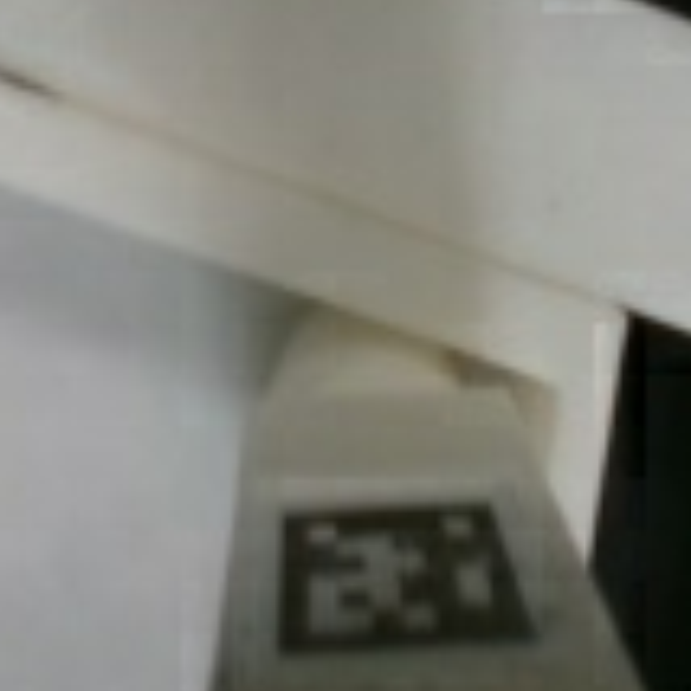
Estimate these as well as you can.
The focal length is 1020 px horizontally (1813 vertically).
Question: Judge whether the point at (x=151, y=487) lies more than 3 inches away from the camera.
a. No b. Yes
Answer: b. Yes

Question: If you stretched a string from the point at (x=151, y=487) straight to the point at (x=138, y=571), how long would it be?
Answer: 0.3 inches

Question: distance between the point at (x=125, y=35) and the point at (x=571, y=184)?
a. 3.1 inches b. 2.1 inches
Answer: b. 2.1 inches

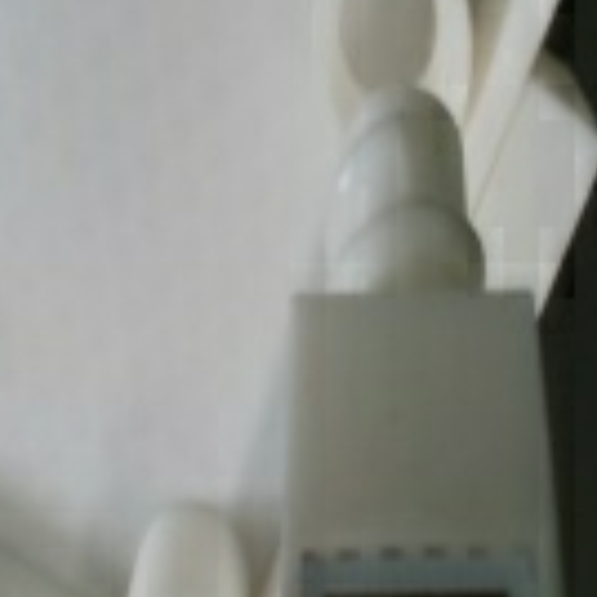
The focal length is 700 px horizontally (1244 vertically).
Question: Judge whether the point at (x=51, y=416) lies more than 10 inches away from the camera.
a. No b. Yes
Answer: a. No

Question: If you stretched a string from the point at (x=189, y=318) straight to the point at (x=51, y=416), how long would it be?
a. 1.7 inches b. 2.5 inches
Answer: a. 1.7 inches

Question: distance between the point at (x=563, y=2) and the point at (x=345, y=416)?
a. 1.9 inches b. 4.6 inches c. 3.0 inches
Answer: b. 4.6 inches

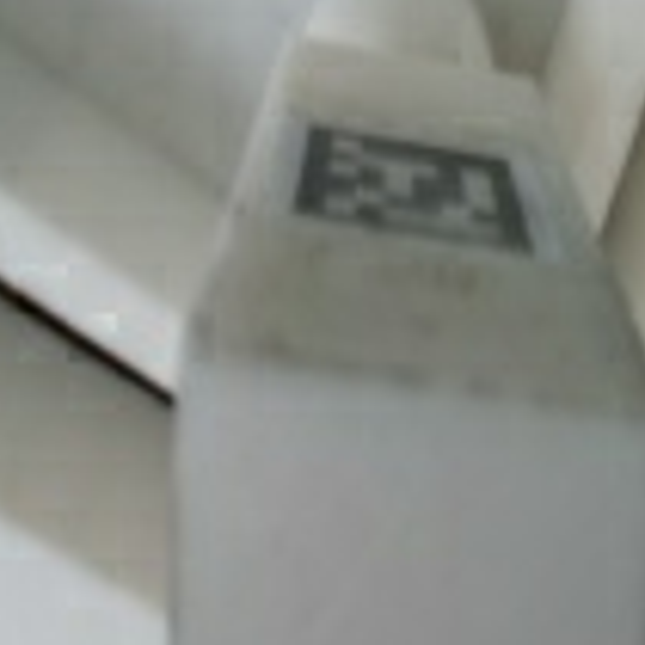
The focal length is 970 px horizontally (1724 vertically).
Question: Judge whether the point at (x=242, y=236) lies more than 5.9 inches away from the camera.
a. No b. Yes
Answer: a. No

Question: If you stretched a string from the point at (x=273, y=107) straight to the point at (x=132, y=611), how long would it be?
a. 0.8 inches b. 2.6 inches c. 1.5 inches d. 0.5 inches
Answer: b. 2.6 inches

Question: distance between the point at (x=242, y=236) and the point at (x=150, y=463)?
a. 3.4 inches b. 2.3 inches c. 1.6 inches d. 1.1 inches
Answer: a. 3.4 inches

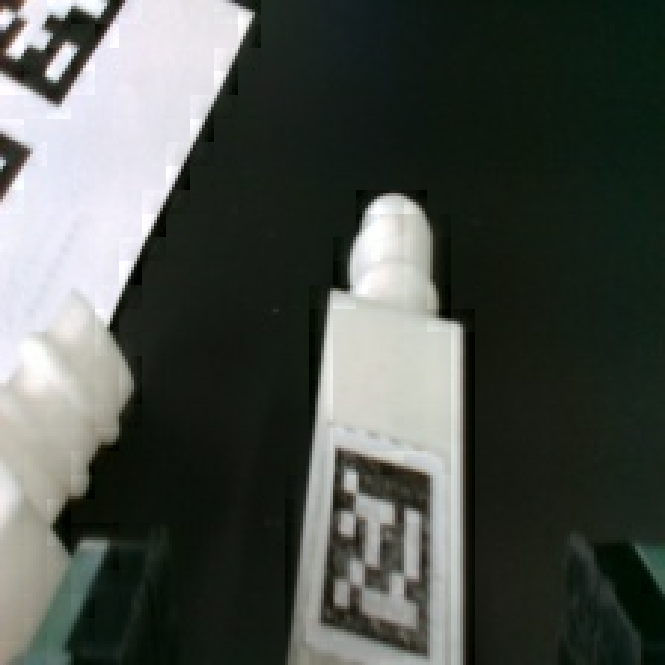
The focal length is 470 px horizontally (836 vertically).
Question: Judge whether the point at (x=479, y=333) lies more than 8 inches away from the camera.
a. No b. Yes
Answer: a. No

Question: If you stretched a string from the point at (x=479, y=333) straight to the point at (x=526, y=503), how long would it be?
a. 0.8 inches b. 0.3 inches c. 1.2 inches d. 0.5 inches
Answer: c. 1.2 inches

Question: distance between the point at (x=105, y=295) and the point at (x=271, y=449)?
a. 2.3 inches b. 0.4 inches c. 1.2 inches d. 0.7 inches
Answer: a. 2.3 inches

